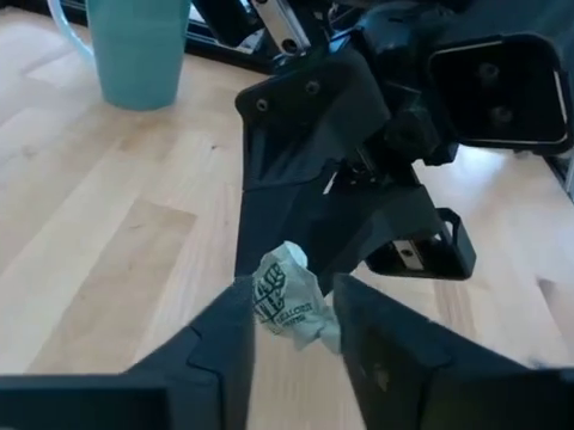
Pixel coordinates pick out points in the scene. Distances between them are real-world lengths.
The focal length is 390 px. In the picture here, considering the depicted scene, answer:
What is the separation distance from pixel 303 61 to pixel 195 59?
0.397 metres

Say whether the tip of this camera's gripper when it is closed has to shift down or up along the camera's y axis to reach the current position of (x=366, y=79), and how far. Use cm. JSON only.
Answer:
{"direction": "up", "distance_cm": 6.6}

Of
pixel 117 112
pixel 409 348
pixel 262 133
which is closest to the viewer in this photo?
pixel 409 348

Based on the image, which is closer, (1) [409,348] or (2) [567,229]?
(1) [409,348]

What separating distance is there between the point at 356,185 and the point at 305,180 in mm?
48

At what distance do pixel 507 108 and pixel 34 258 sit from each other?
0.856ft

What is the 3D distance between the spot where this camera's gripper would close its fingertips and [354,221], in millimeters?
54

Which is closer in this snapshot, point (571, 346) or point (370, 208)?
point (370, 208)

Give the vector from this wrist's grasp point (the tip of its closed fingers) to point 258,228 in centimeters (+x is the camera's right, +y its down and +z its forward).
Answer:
(-1.1, -1.6, 2.2)

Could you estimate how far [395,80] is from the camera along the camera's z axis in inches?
5.89

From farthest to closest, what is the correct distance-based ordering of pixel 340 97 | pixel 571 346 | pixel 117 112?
pixel 117 112
pixel 571 346
pixel 340 97

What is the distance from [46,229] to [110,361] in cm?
10.9

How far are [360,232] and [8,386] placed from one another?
129 mm

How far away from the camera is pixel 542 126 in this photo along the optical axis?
0.140m

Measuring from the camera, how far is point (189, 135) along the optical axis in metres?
0.367

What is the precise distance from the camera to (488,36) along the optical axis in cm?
13.1

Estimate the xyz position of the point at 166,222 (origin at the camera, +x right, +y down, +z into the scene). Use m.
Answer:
(-0.089, 0.006, 0.280)

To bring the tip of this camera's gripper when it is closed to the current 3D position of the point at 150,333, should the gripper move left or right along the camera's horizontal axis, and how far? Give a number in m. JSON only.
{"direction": "left", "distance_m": 0.080}

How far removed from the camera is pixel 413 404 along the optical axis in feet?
0.212

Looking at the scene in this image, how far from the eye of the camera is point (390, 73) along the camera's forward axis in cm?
14.8

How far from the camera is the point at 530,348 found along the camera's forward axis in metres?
0.278

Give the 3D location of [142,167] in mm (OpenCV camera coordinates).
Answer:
(-122, -40, 318)

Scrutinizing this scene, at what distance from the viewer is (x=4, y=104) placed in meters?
0.334

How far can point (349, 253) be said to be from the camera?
146mm

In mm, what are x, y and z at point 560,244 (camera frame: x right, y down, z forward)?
(253, 27, 379)

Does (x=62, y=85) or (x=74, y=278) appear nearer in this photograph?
(x=74, y=278)

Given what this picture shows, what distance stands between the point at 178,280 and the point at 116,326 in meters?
0.048
